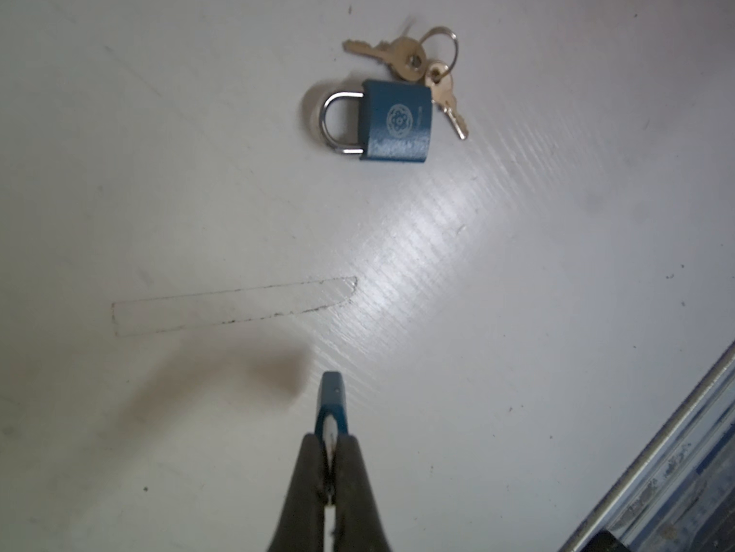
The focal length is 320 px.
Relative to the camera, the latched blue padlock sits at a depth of 0.112 m.
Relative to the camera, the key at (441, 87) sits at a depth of 0.124 m.
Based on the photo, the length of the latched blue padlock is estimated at 0.040 m.
